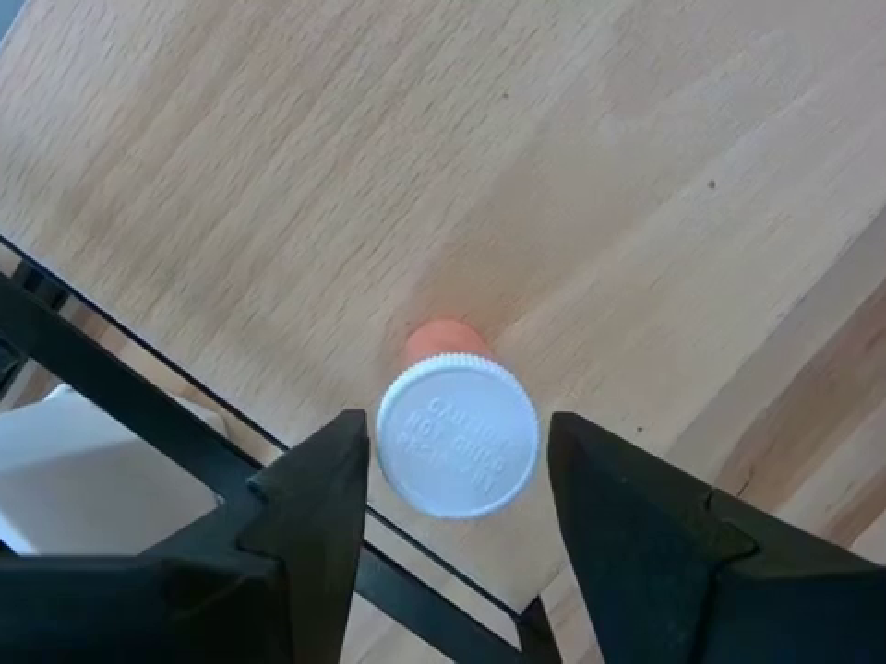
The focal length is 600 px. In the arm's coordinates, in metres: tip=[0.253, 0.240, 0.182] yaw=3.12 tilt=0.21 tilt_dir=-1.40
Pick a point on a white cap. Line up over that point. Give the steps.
White cap: pixel (458, 421)
Where the gripper would land: (470, 441)
Gap right in the picture ≈ -0.002 m
Gap up in the picture ≈ 0.008 m
Picture right, in the arm's axes = (cos(yaw), sin(yaw)) = (cos(3.12), sin(3.12)) = (-1.000, 0.022)
Picture up, in the arm's axes = (-sin(yaw), cos(yaw)) = (-0.022, -1.000)
Move = gap right × picture right + gap up × picture up = -0.002 × (-1.000, 0.022) + 0.008 × (-0.022, -1.000) = (0.002, -0.008) m
Target = tip + move = (0.253, 0.240) + (0.002, -0.008) = (0.255, 0.232) m
Distance to move = √(0.002² + (-0.008)²) = 0.008 m
Lined up before moving (within 0.02 m)? 0.008 < 0.02, so yes
